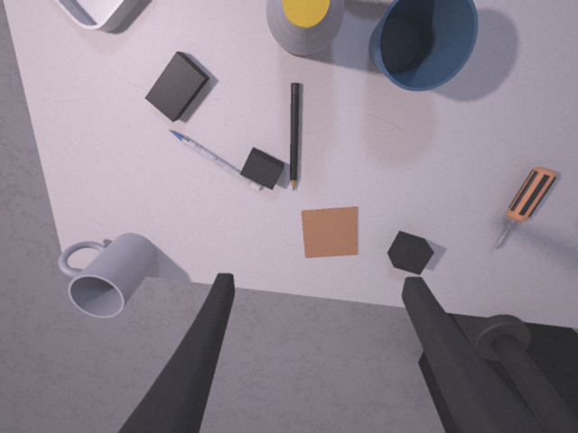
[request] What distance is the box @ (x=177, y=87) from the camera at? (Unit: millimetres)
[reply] 365 mm
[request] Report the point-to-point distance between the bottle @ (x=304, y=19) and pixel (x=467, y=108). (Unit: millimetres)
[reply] 277 mm
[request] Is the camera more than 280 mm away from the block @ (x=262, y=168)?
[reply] Yes
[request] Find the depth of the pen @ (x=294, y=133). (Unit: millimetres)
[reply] 393 mm
